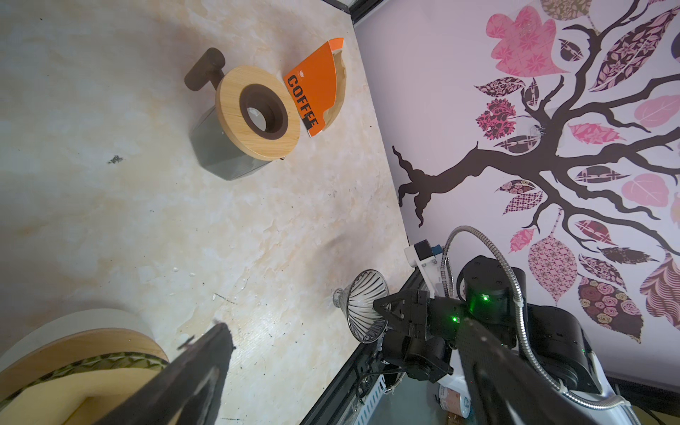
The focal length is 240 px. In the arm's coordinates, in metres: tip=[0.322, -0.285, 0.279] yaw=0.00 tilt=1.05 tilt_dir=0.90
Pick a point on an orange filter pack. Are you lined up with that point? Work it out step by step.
Orange filter pack: at (315, 81)
Spot straight below the gripper: (167, 299)
Error right in the picture ≈ 0.143 m
Error up in the picture ≈ 0.321 m
Picture right, in the arm's axes = (cos(yaw), sin(yaw)) = (cos(0.00), sin(0.00)) = (1.000, 0.000)
Picture up, in the arm's axes = (-sin(yaw), cos(yaw)) = (0.000, 1.000)
Move = error right × picture right + error up × picture up = 0.143 × (1.000, 0.000) + 0.321 × (0.000, 1.000) = (0.143, 0.321) m
Target = tip + move = (0.322, -0.285) + (0.143, 0.321) = (0.465, 0.036) m
Length of the move = √(0.143² + 0.321²) = 0.351 m
Lined up (within 0.02 m)? 0.351 ≥ 0.02, so no
